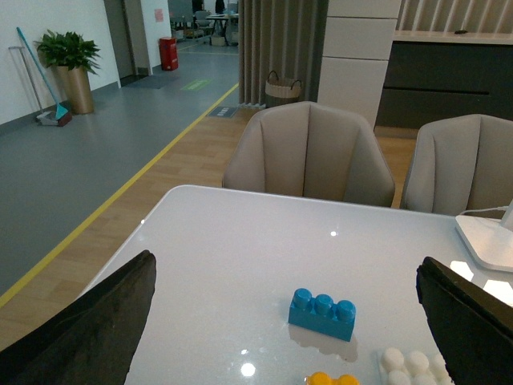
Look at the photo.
### In the gripper frame, what is the left/right and up/down move toward the blue brick? (Unit: mm) Return JSON. Count right and up as positive.
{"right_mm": 74, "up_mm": -303}

### How far should the end effector advance along its axis to be level with the blue brick? (Unit: mm) Return JSON.
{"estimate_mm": 234}

